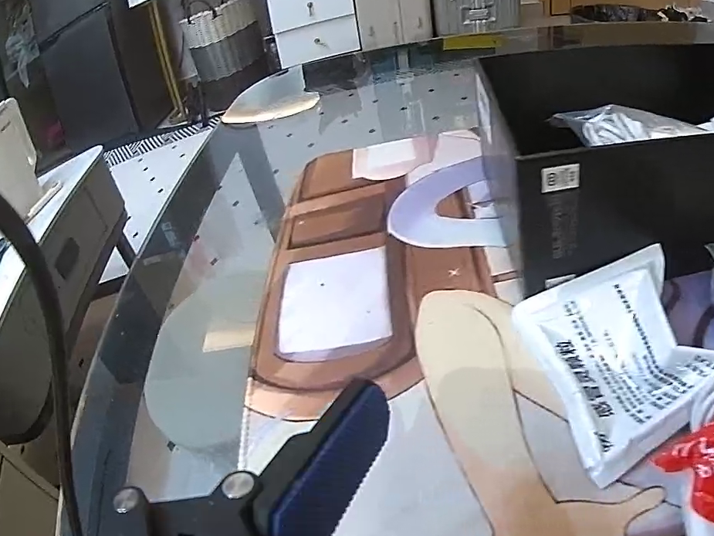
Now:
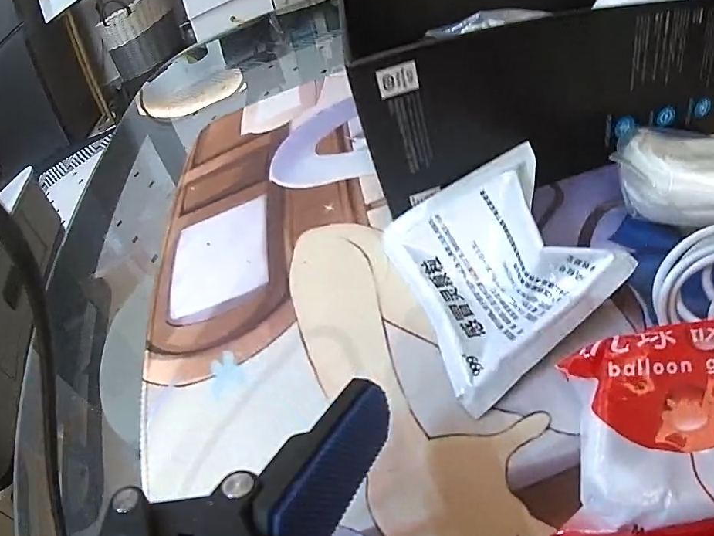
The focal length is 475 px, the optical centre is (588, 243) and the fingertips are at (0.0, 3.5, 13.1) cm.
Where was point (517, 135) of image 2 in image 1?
[649, 236]
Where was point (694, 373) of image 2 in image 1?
out of view
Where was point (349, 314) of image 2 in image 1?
[478, 381]
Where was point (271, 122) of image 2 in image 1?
[384, 170]
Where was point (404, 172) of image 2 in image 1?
[547, 258]
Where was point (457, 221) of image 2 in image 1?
[590, 309]
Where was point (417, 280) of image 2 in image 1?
[550, 359]
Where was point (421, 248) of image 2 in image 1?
[555, 329]
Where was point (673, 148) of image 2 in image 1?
out of view
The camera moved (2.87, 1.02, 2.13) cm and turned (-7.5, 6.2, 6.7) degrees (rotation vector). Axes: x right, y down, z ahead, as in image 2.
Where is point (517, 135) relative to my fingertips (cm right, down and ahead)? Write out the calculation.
In image 1: (649, 236)
Lens distortion: small
Without the rotation = (649, 236) rotated by (7.5, -6.2, -6.7) degrees = (593, 170)
Parallax in x = 593 - 517 = 76 px
Pixels from centre = 593 - 588 = 5 px
Depth = (focal length * move right - pixels from centre * move ahead) / parallax = (475 * 2.87 - 5 * 2.13) / 76 = (1363.25 - 10.65) / 76 = 1352.6 / 76 = 17.8 cm
Right of the camera ~ -2.7 cm
Down from the camera ~ -4.2 cm
From the fingertips = (right, down, depth) - fingertips = (-2.7, -4.2, 17.8) - (0.0, 3.5, 13.1) = (-2.7, -7.7, 4.7) cm
Would closing now pinch that exact spot? no
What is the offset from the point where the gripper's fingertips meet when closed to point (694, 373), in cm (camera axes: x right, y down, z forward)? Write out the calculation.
In image 1: out of view, so can't triangulate
Depth ~ 11.2 cm
Right of the camera ~ 2.6 cm
Down from the camera ~ 3.2 cm
From the fingertips = (right, down, depth) - fingertips = (2.6, 3.2, 11.2) - (0.0, 3.5, 13.1) = (2.6, -0.3, -1.9) cm
Would closing now pinch that exact spot? maybe
